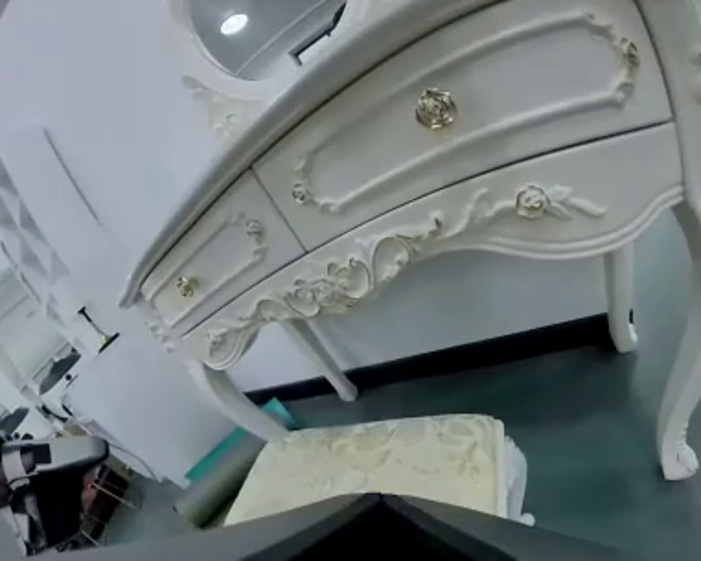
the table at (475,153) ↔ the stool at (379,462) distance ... 29 centimetres.
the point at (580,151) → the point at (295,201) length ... 27 centimetres.
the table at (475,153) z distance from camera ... 21 centimetres.
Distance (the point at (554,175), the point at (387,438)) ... 29 centimetres.
